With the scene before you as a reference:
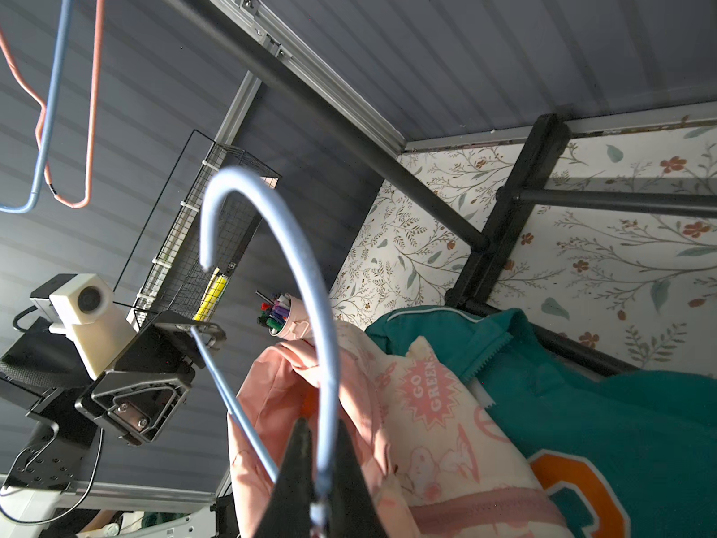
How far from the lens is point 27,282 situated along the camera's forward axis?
49.3 cm

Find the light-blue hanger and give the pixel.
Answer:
(326, 327)

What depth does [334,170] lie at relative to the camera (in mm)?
741

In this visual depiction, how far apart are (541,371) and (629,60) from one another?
13.77 inches

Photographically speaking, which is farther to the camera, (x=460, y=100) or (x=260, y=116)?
(x=260, y=116)

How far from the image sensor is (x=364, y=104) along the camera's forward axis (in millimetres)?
710

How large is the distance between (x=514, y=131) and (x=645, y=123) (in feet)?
0.549

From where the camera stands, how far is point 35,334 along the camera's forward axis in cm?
25.2

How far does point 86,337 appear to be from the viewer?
0.750 feet

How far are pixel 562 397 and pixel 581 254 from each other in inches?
8.17

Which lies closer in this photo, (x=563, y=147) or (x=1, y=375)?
(x=1, y=375)

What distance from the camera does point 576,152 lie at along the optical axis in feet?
1.430

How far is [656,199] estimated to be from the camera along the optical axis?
32.1cm

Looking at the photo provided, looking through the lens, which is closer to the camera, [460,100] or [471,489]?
[471,489]

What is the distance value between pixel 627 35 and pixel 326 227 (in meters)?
0.571

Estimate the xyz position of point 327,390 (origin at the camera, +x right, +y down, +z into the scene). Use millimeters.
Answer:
(-7, 24, 64)

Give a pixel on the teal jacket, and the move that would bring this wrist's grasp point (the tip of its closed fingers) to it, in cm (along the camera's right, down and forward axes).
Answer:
(606, 418), offset (16.9, 4.1, 12.2)

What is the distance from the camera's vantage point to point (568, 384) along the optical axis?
0.253 m

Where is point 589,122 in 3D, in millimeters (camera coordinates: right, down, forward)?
(310, -186, 446)
